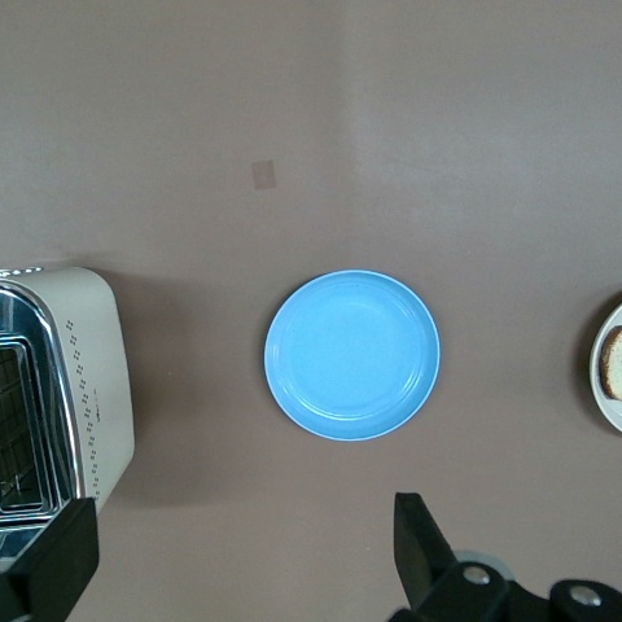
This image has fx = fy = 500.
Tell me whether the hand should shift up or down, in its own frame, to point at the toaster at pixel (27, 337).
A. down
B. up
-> B. up
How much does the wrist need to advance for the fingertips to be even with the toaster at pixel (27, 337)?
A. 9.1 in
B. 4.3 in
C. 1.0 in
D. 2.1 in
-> A. 9.1 in
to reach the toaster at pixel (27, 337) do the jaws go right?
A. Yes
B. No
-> B. No
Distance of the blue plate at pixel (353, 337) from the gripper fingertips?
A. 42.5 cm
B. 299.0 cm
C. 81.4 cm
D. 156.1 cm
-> A. 42.5 cm
